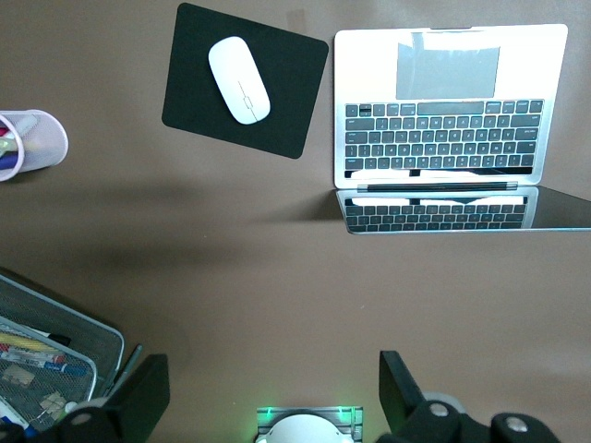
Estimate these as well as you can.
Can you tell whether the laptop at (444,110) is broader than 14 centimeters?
Yes.
